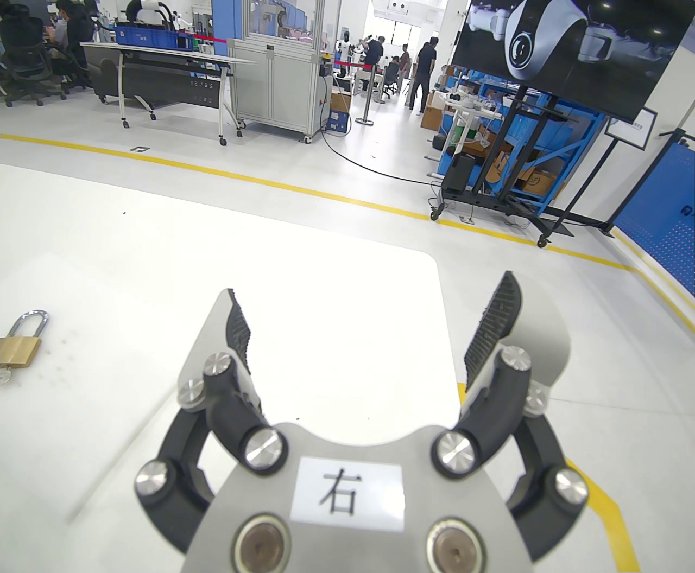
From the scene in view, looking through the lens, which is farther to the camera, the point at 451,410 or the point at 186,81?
the point at 186,81

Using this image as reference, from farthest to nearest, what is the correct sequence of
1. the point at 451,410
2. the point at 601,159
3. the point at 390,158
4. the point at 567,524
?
the point at 390,158
the point at 601,159
the point at 451,410
the point at 567,524

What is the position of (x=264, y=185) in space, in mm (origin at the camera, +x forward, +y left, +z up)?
(2122, 704, 741)

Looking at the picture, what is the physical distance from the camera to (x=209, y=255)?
402 mm

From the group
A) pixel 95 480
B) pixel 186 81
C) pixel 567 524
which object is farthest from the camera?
pixel 186 81

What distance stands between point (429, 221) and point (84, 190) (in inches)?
79.90

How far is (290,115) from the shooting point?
113.85 inches

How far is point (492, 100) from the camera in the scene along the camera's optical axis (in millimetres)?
2521

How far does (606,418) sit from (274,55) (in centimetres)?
369.9

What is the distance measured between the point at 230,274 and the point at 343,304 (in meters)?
0.174

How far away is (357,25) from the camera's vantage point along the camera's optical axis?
482.8cm

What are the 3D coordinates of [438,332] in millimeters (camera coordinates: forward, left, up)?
(375, -129, -83)

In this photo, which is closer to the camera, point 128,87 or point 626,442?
point 626,442

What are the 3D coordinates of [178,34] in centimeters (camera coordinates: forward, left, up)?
(209.6, 151.8, 212.4)

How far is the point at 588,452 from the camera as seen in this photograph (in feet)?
3.014

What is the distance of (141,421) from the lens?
23.4cm

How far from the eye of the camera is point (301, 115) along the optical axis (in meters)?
2.889

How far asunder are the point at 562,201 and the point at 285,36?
3.347 meters

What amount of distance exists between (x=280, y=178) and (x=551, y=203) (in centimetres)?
262.4

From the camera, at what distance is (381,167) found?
112.79 inches

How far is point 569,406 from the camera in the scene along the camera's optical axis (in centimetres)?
105.3

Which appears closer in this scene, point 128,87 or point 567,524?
point 567,524

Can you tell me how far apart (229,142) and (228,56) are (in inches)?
35.43
